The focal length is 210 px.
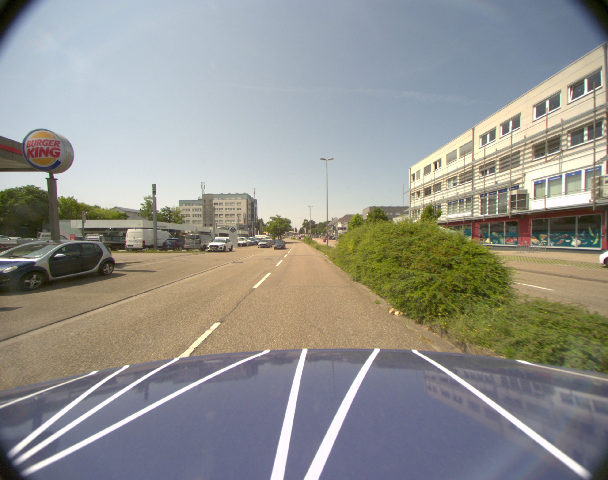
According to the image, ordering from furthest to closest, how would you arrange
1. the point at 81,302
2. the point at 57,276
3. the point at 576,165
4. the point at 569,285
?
the point at 576,165, the point at 569,285, the point at 57,276, the point at 81,302

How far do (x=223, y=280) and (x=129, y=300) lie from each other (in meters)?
3.28

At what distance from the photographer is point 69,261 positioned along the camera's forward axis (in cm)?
750

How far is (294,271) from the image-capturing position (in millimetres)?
11065

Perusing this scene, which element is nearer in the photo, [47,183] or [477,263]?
[477,263]

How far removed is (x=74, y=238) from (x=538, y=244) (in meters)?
43.3

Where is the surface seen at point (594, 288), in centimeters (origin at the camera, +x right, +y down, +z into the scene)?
(992, 159, 733)

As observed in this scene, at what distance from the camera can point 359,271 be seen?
6.76 m

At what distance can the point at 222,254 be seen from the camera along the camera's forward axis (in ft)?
74.0

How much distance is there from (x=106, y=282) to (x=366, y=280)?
978 centimetres

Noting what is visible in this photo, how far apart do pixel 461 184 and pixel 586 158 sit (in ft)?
38.8

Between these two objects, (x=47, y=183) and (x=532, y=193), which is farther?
(x=532, y=193)

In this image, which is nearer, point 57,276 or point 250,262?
point 57,276

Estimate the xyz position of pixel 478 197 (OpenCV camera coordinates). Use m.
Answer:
(19.59, -5.06, 24.14)

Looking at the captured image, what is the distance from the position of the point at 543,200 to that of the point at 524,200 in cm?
116

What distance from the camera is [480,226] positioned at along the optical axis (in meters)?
24.1

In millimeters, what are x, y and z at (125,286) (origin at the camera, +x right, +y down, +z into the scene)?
(-6622, 1635, 7850)

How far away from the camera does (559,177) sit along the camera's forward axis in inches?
655

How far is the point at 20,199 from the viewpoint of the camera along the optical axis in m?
53.7

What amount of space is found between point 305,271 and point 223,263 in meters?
7.45

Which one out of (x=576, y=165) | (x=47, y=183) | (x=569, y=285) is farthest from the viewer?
(x=576, y=165)

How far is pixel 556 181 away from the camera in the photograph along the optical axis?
17.0m

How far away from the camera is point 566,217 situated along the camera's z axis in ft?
53.4
